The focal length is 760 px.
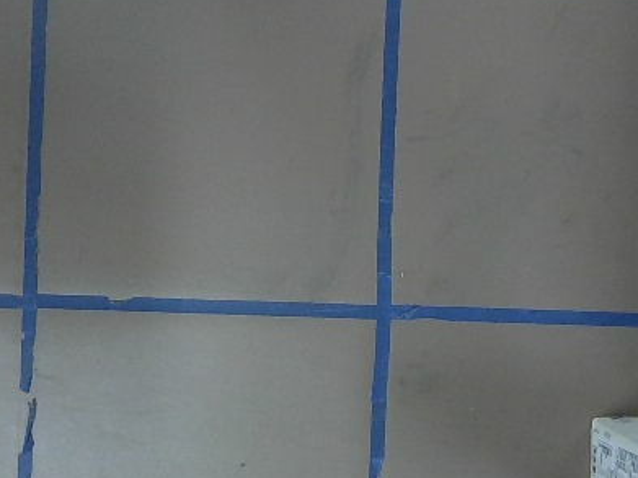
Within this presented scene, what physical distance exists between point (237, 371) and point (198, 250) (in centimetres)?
8.8

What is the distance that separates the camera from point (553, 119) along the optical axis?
52.0 cm

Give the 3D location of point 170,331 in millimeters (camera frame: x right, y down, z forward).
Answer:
(-103, 64, 524)

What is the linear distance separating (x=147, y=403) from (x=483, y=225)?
26.2 cm

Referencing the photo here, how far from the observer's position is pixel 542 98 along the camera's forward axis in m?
0.520

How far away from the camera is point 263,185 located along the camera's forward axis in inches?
20.61

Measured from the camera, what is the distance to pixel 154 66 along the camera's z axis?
0.526 m

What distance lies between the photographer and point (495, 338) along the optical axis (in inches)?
20.44

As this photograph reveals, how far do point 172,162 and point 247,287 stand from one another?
101 mm

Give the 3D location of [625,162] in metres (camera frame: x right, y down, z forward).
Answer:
(0.210, -0.052, 0.518)

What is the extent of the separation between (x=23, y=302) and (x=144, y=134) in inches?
5.64

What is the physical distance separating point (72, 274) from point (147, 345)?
0.232 ft

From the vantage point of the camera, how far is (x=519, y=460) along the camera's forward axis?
0.518 m

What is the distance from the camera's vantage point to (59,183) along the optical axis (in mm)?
526

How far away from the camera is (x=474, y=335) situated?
51.9cm

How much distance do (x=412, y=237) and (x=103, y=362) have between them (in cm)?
23.0

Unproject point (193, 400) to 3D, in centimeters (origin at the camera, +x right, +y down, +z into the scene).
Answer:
(-8.7, 11.2, 52.3)

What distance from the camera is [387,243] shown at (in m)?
0.521
